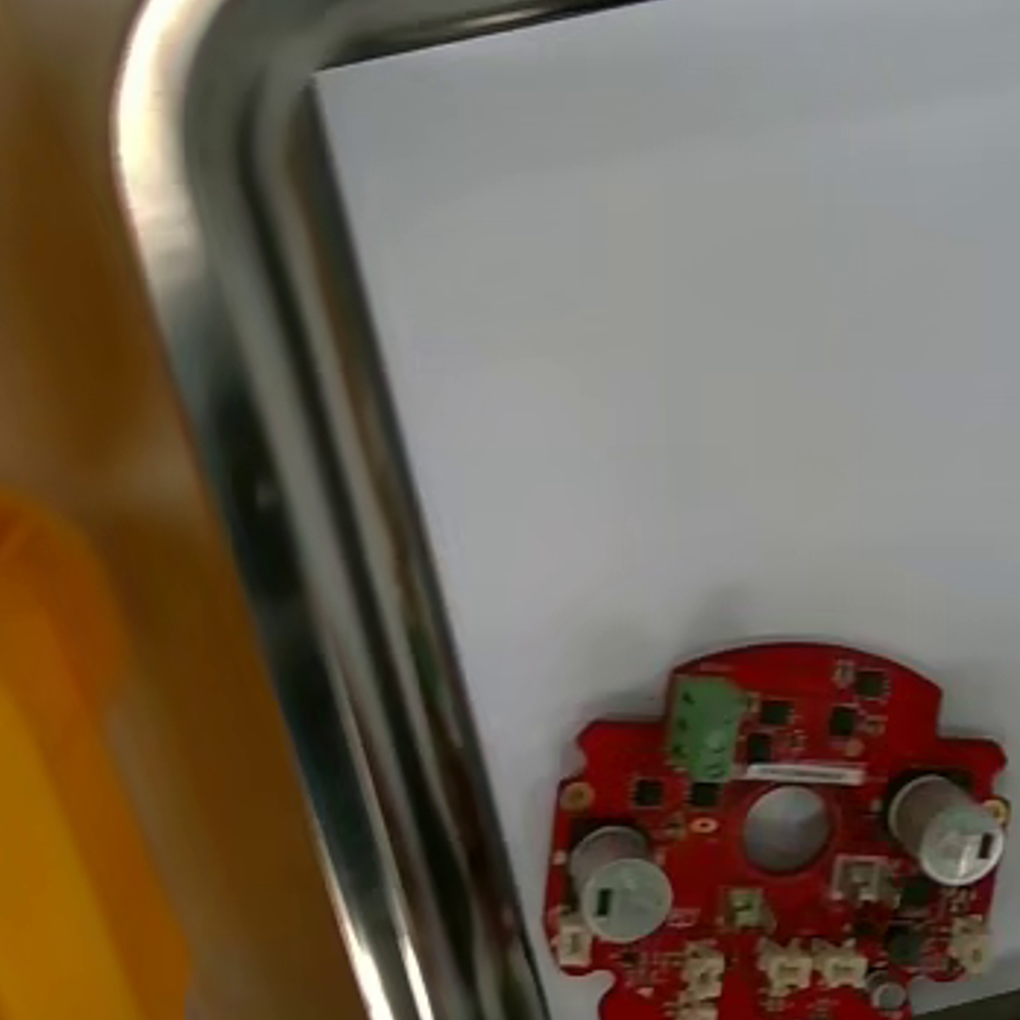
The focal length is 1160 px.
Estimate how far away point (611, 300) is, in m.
0.193
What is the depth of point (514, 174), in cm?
18.5
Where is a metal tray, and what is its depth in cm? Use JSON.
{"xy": [230, 191], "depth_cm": 16.6}
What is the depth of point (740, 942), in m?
0.223
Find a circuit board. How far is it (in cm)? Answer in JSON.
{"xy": [743, 869], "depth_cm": 22.2}
